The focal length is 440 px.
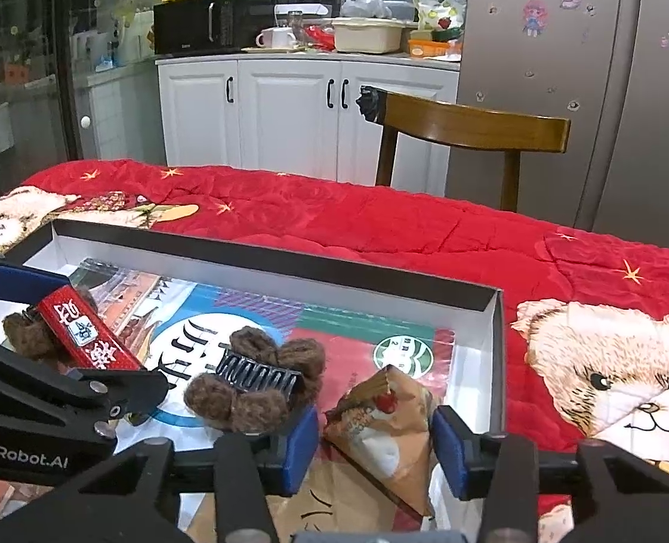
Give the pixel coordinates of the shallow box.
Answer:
(495, 344)

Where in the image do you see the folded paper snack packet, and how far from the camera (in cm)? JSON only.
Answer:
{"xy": [385, 434], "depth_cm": 14.4}

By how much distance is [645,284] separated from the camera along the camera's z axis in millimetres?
280

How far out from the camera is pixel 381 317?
241 millimetres

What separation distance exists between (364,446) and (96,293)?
21.1 cm

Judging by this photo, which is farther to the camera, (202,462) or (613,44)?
(613,44)

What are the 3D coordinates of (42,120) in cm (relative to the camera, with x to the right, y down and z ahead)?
(-120.1, -63.1, 145.1)

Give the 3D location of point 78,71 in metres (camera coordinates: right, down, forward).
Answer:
(-1.114, -0.870, 1.541)

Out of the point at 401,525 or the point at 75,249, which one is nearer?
the point at 401,525

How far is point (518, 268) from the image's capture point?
1.006ft

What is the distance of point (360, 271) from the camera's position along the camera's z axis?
237 millimetres

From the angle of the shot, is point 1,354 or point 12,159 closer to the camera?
point 1,354

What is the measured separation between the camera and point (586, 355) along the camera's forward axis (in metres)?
0.22

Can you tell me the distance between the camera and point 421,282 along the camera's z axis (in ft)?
0.75

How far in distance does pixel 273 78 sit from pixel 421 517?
1.74m

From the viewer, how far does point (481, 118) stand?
2.809ft

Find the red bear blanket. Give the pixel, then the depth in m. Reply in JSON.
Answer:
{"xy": [594, 284], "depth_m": 0.282}

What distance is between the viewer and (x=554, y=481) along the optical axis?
0.255 ft

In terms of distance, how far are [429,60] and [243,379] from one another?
1.52 m

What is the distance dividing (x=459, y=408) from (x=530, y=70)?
1100mm
